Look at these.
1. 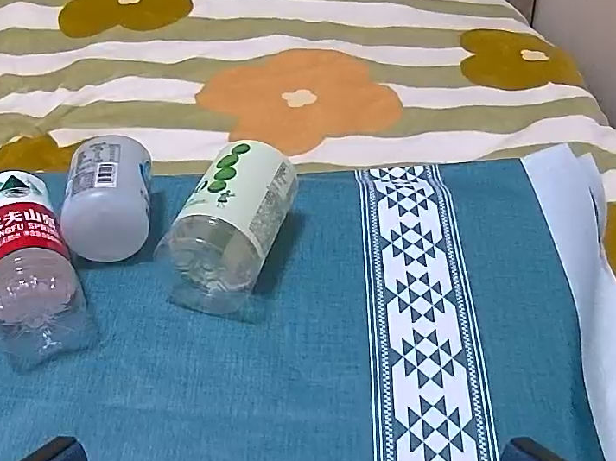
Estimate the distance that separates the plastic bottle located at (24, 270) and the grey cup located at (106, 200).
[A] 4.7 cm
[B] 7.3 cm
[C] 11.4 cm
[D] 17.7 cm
B

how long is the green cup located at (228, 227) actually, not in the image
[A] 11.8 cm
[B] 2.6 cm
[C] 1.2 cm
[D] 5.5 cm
A

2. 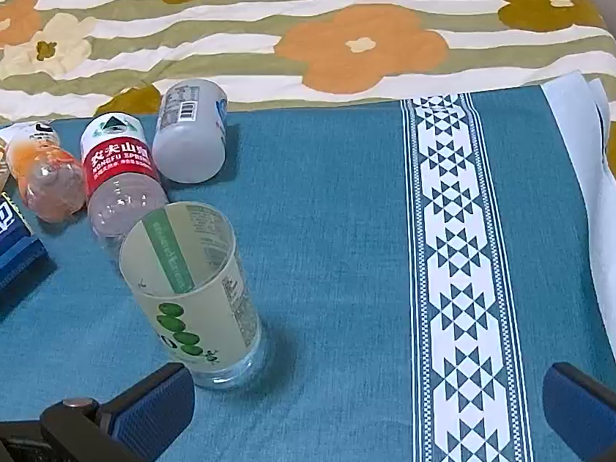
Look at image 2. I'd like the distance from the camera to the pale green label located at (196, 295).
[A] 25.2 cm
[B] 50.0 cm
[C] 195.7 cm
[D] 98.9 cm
A

